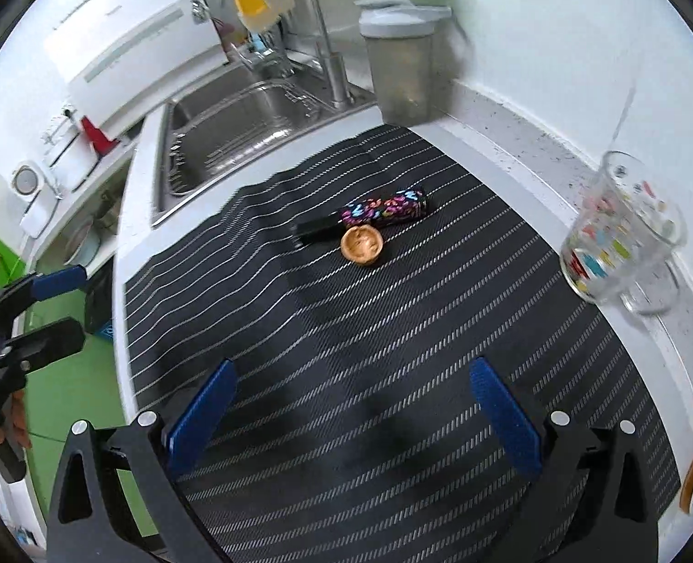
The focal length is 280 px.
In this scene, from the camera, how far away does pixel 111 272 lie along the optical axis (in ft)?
3.409

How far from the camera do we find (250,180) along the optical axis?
0.333 meters

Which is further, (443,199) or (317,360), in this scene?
(443,199)

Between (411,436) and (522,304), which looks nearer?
(411,436)

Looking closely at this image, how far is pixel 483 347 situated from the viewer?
19.2 centimetres

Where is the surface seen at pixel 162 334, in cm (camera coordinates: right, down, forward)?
(-19.7, 5.7, 25.1)

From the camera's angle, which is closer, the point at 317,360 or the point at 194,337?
the point at 317,360

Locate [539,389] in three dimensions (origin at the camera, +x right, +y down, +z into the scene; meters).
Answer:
(0.146, 0.082, 0.166)

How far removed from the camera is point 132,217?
1.237ft

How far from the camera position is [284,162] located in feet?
1.109

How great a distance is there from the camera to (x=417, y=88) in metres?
0.278

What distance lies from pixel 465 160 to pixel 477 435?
0.917 ft

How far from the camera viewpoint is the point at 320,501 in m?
0.161

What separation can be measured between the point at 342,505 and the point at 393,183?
0.299 meters

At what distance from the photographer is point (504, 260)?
220 millimetres

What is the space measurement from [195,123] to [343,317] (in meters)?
0.620

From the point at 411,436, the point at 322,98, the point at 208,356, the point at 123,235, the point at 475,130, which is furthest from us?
the point at 322,98

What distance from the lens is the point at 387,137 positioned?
32.3 cm

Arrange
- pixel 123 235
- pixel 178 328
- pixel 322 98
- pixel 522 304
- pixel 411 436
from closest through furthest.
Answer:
pixel 411 436 < pixel 522 304 < pixel 178 328 < pixel 123 235 < pixel 322 98

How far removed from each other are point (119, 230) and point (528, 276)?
584mm

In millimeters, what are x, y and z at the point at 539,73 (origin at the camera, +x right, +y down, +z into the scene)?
(191, -208, 171)

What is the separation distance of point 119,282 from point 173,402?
0.356 metres

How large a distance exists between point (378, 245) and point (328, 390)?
0.123m
